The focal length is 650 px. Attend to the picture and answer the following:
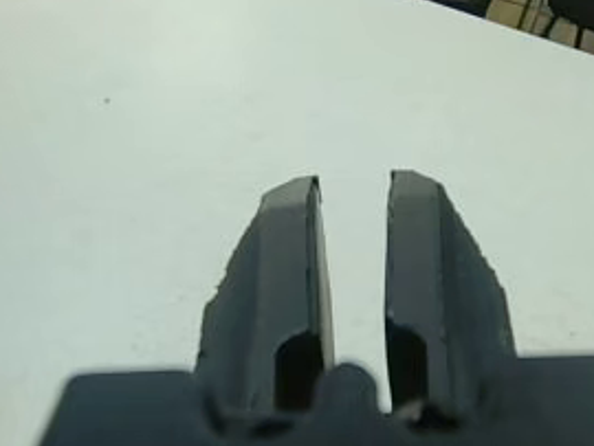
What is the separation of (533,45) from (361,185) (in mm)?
321

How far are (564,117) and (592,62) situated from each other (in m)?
0.15

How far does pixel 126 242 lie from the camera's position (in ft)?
0.86

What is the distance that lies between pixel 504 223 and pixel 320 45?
0.22 metres

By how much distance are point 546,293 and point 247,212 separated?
135 millimetres

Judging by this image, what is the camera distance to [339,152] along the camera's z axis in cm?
34.5

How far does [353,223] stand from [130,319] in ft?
0.36

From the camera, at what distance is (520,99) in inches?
17.56

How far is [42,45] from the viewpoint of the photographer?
1.301 ft

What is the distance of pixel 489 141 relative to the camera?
38.3 cm

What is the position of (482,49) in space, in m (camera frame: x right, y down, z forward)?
(0.153, -0.144, 0.526)

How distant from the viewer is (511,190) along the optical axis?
0.34 metres

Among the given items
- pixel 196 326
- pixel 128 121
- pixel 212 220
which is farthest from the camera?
pixel 128 121

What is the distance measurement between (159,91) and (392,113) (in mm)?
137

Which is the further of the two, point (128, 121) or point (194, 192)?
point (128, 121)

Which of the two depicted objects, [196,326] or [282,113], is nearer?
[196,326]

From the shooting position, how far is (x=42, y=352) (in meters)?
0.21

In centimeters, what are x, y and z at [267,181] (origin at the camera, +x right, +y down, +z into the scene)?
(-1.4, -2.0, 31.3)

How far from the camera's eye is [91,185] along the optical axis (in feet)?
0.95

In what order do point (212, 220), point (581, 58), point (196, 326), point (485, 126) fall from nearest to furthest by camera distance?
point (196, 326)
point (212, 220)
point (485, 126)
point (581, 58)

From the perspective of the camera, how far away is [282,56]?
1.448ft

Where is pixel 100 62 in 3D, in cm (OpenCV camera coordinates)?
(-11.3, -9.3, 39.1)
